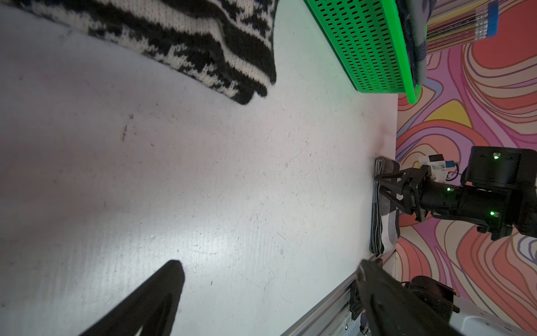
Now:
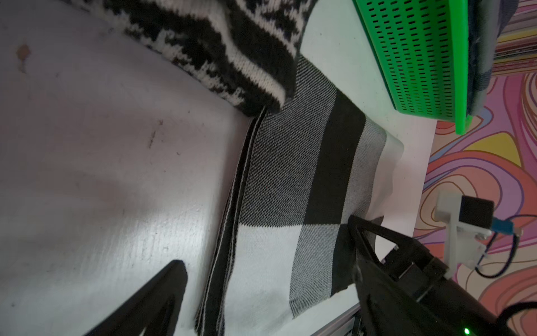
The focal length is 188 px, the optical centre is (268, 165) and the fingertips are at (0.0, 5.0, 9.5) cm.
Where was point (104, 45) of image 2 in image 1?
[65, 47]
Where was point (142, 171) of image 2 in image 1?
[118, 164]
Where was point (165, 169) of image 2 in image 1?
[142, 161]
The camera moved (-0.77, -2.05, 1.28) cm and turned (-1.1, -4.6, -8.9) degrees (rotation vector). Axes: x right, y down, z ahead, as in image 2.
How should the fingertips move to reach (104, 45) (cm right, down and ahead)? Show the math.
Same point in image 1: (65, 47)
Lens distortion: small
Without the rotation = (65, 47) rotated by (1.1, 4.6, 8.9) degrees = (112, 24)
Shift in y = 24 - 45 = -21 px
Pixels from centre = 24 - 165 = -141 px
Depth = (focal length * move down - pixels from centre * move ahead) / shift = (188 * (-2.05) - (-141) * 1.28) / (-21) = (-385.4 - (-180.48)) / (-21) = -204.92 / (-21) = 9.8 cm
Right of the camera ~ -8.6 cm
Down from the camera ~ -5.8 cm
From the fingertips = (right, down, depth) - fingertips = (-8.6, -5.8, 9.8) - (0.0, 5.0, 9.5) = (-8.6, -10.8, 0.3) cm
Between the fingers? no
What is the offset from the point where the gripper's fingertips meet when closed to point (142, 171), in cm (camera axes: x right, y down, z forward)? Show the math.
Same point in image 1: (118, 164)
Lens distortion: small
Without the rotation = (118, 164) rotated by (1.1, 4.6, 8.9) degrees = (143, 140)
Shift in y = 140 - 171 = -31 px
Pixels from centre = 140 - 165 = -25 px
Depth = (focal length * move down - pixels from centre * move ahead) / shift = (188 * (-2.05) - (-25) * 1.28) / (-31) = (-385.4 - (-32)) / (-31) = -353.4 / (-31) = 11.4 cm
Right of the camera = (x - centre x) * depth / focal length = (142 - 268) * 11.4 / 188 = -7.6 cm
Down from the camera = (y - centre y) * depth / focal length = (171 - 165) * 11.4 / 188 = 0.4 cm
From the fingertips = (right, down, depth) - fingertips = (-7.6, 0.4, 11.4) - (0.0, 5.0, 9.5) = (-7.6, -4.6, 1.9) cm
Between the fingers? no
